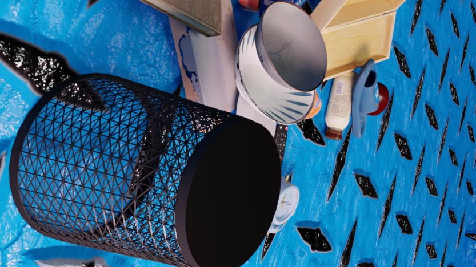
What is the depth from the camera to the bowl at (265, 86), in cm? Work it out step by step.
Edges: (238, 43), (304, 119)
Physical size across the view: about 16.8 cm
Size in the image = sqrt((304 - 238)^2 + (119 - 43)^2) = 101 px
Focal length: about 520 px
Depth = focal length * physical size / size in the image = 520 * 16.8 / 101 = 86.5 cm
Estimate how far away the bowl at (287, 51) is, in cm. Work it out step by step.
Edges: (291, 2), (291, 88)
Physical size across the view: about 13.7 cm
Size in the image = 88 - 2 = 86 px
Depth = focal length * physical size / size in the image = 520 * 13.7 / 86 = 82.8 cm
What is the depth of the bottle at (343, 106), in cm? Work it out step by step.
Edges: (345, 73), (334, 139)
Physical size across the view: about 15.6 cm
Size in the image = sqrt((345 - 334)^2 + (139 - 73)^2) = 67 px
Depth = focal length * physical size / size in the image = 520 * 15.6 / 67 = 121.1 cm
